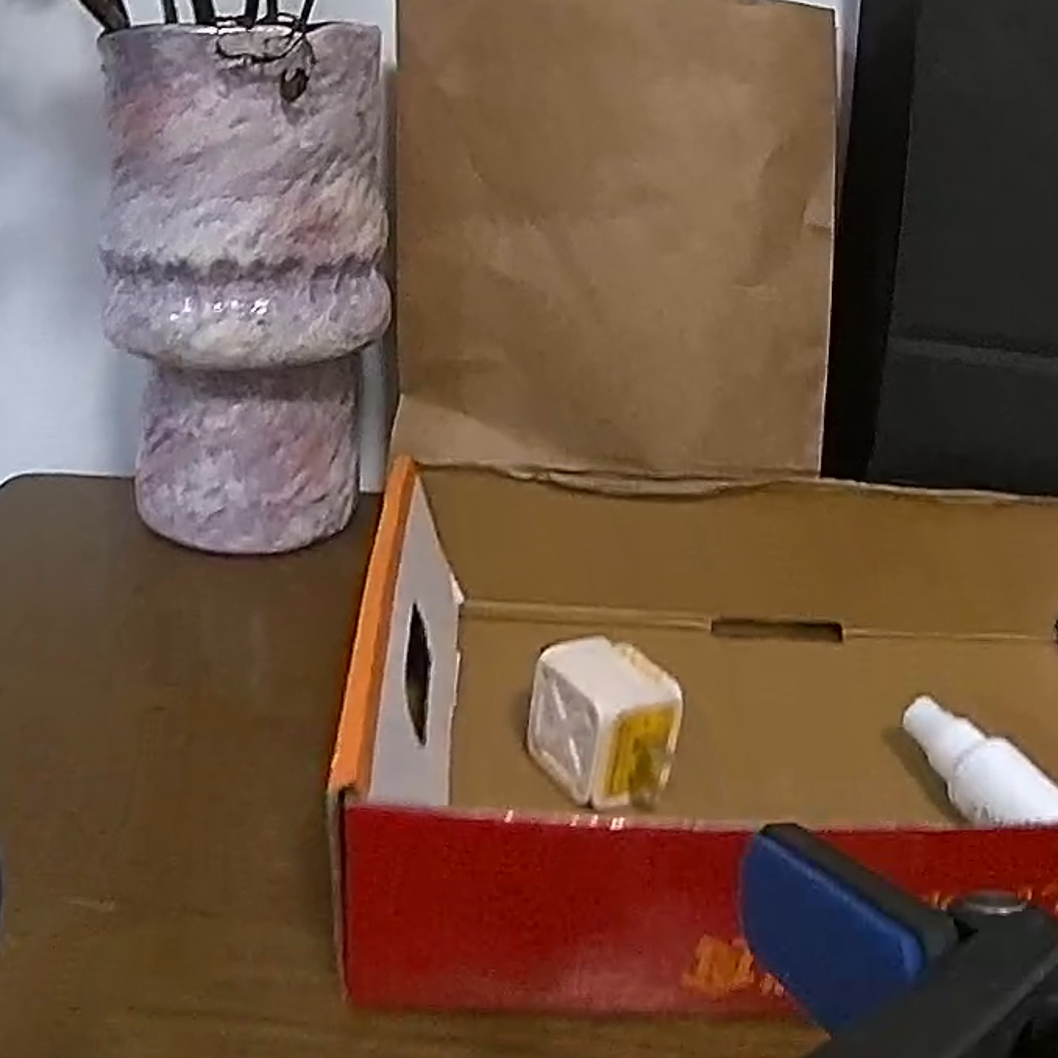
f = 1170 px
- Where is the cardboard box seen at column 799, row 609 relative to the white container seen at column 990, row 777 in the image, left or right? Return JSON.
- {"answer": "left"}
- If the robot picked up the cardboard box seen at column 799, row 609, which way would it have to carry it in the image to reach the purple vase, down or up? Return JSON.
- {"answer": "up"}
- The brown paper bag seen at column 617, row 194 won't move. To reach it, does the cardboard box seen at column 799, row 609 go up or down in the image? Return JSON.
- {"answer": "up"}
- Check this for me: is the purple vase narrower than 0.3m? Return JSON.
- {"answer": true}
